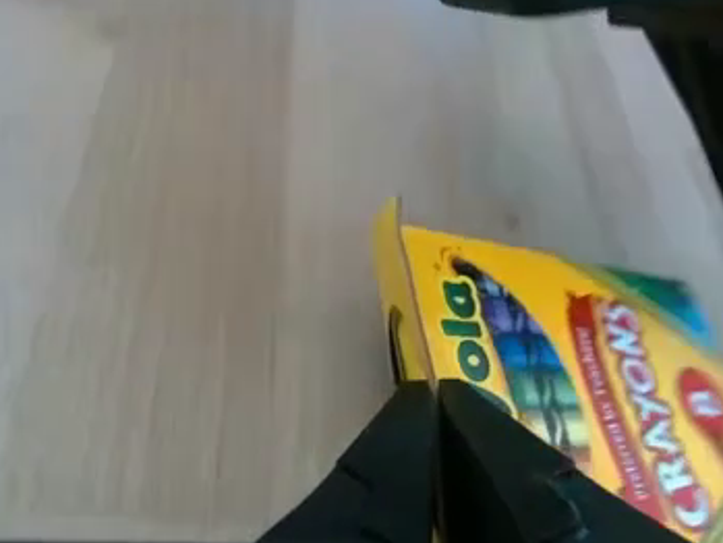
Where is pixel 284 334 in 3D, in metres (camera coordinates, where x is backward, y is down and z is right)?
(-0.145, 0.014, -0.017)

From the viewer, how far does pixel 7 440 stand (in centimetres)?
11.6

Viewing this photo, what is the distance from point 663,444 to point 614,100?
14.6cm

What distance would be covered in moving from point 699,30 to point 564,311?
0.063 m

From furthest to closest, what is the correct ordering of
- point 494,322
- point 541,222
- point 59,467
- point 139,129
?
1. point 541,222
2. point 139,129
3. point 494,322
4. point 59,467

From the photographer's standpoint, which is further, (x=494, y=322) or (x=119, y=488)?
(x=494, y=322)

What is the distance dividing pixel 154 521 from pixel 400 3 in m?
0.187

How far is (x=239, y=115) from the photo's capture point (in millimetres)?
179

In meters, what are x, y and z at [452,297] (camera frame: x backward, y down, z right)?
(-0.137, 0.005, 0.019)

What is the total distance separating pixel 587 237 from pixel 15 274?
148mm

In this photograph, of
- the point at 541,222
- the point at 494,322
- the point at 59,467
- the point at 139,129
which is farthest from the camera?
the point at 541,222

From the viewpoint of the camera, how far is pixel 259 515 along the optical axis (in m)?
0.122

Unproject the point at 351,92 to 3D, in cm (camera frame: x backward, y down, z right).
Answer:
(-19.8, -5.2, -0.3)

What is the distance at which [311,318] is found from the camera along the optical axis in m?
0.150

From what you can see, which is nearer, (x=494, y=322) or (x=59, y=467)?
(x=59, y=467)

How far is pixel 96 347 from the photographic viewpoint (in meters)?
0.131

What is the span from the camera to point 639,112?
241mm

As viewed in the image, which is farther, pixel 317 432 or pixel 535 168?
pixel 535 168

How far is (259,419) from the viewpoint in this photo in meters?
0.132

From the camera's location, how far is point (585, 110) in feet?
0.759

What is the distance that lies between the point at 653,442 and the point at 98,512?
0.355 feet

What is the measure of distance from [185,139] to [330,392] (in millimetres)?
74

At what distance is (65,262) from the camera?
139mm
